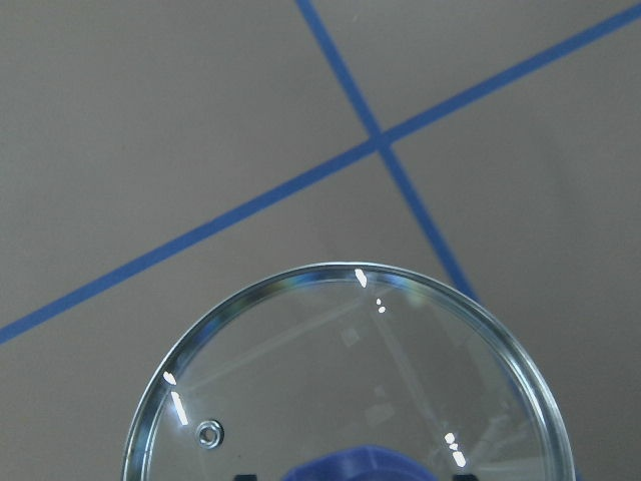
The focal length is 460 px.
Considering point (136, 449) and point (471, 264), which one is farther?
point (471, 264)

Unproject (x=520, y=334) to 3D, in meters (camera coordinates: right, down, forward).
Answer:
(0.135, 0.062, 0.314)

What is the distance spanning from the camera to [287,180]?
32.5 cm

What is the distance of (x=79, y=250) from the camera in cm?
33.0

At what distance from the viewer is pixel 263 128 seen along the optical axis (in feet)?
1.079

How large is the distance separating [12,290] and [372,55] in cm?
30.5

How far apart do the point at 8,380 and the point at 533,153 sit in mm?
400

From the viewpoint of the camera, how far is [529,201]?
319mm

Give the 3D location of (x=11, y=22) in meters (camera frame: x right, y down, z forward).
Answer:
(-0.229, -0.163, 0.341)

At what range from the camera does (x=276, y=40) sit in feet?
1.089

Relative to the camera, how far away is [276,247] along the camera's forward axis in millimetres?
324

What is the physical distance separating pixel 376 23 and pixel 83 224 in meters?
0.252

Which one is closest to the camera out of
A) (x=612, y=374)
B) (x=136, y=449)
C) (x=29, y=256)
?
(x=136, y=449)

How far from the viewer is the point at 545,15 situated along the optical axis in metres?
0.325

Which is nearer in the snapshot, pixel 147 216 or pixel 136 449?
pixel 136 449

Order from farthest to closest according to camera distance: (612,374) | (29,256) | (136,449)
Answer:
(29,256), (612,374), (136,449)

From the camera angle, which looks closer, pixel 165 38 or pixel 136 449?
pixel 136 449

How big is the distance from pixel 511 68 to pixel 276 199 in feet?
0.615

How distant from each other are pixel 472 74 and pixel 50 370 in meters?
0.361

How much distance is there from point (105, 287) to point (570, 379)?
1.066ft

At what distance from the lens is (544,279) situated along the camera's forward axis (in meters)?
0.315

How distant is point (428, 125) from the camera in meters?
0.324

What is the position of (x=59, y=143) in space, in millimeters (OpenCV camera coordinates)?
(-188, -71, 334)
